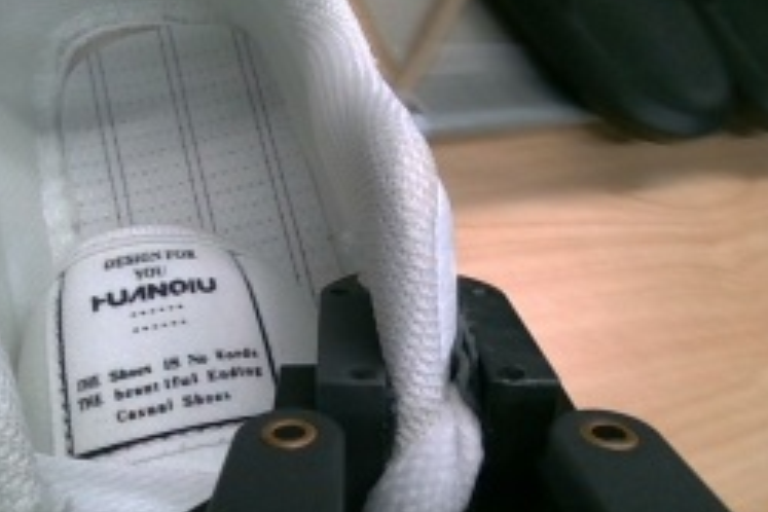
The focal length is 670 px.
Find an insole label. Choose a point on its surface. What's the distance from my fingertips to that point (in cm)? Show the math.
Where the fingertips would meet: pixel (399, 332), depth ≈ 11.2 cm
Insole label: pixel (155, 346), depth ≈ 13.4 cm
Forward = object depth − fingertip depth = 13.4 − 11.2 = 2.2 cm
Right of the fingertips ≈ -4.7 cm
Down from the fingertips ≈ 0.3 cm
Distance = √(forward² + right² + down²) = √(2.2² + (-4.7)² + 0.3²) = 5.2 cm
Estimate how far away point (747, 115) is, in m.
0.32
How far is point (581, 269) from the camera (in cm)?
27.9
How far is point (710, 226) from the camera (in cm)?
31.7
